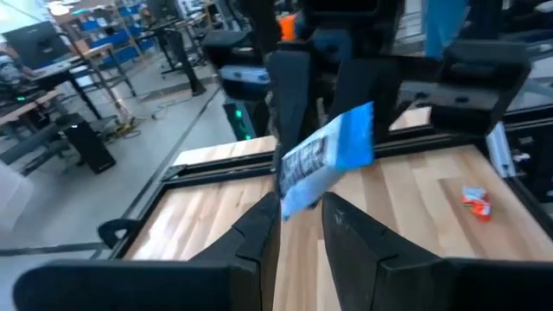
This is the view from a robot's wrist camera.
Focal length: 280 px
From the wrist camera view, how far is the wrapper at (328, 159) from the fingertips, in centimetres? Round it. I estimate 2 cm.
